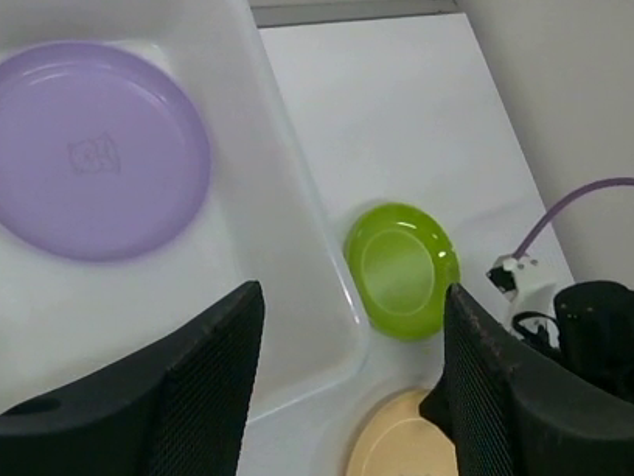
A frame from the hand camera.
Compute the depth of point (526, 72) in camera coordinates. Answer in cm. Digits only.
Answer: 81.6
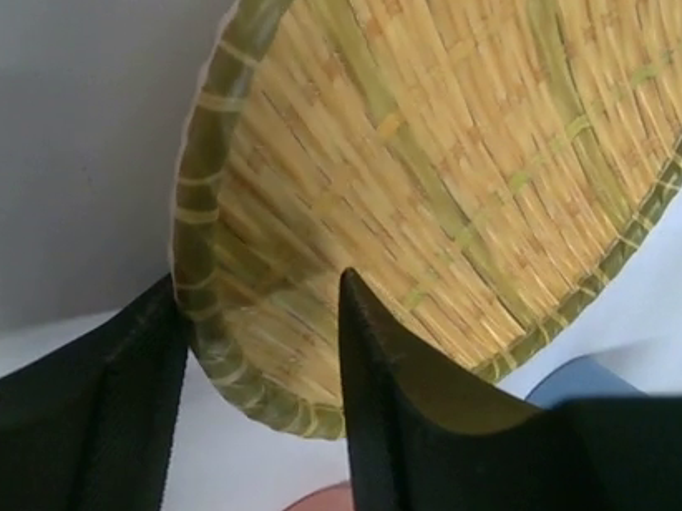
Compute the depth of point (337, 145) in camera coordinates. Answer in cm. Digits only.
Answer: 13.6
